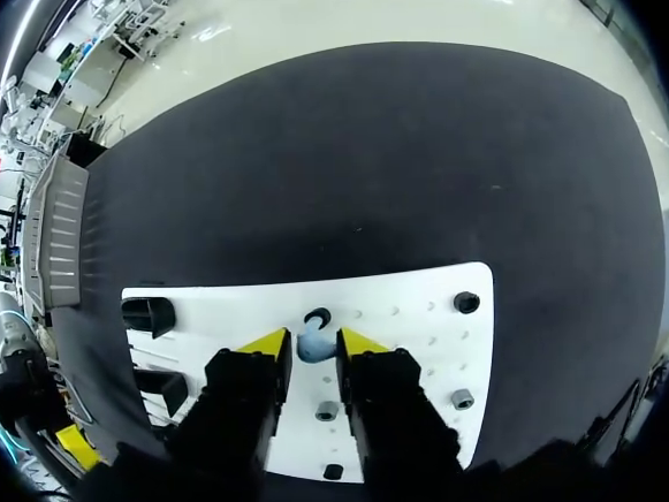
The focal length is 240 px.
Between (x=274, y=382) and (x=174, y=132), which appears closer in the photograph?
(x=274, y=382)

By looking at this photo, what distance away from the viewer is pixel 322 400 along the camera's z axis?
0.421ft

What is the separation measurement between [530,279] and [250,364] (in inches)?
6.13

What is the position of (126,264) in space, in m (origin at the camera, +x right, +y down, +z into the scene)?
(-0.206, 0.015, 0.177)

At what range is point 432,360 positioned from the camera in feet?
0.388

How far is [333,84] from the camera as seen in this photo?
0.487 feet

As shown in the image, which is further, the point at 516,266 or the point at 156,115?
the point at 156,115

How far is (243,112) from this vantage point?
16.2 cm

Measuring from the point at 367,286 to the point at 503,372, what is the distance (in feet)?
0.353

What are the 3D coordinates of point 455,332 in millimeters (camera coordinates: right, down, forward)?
(67, 45, 117)

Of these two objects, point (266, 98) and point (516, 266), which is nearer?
point (516, 266)

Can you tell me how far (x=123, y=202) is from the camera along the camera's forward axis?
0.611 feet

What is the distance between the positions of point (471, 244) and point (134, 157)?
327mm

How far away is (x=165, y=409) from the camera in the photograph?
152 mm

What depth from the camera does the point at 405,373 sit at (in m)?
0.078

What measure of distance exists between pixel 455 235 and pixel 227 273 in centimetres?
14.3

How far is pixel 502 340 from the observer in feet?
0.373
